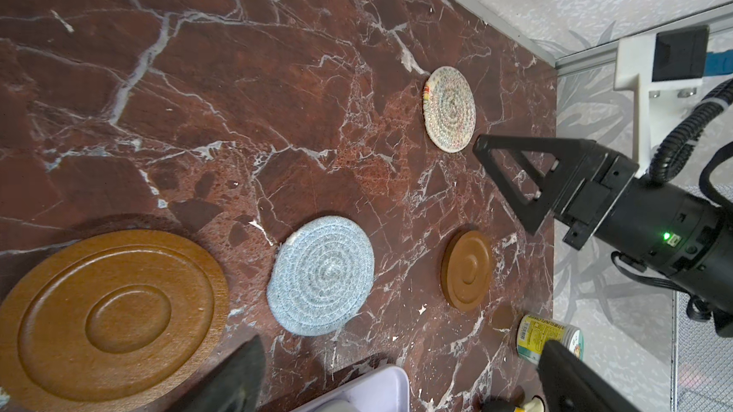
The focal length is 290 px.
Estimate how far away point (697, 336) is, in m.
0.502
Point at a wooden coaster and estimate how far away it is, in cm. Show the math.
Pixel: (111, 319)
Edges: (70, 246), (148, 402)
Size in pixels = √((148 − 70)² + (402 − 246)²) = 174 px
True size ≈ 10.6 cm
Distance = focal length × true size ÷ size in pixels = 290 × 10.6 ÷ 174 = 17.7 cm
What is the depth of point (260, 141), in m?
0.242
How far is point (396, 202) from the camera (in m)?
0.339
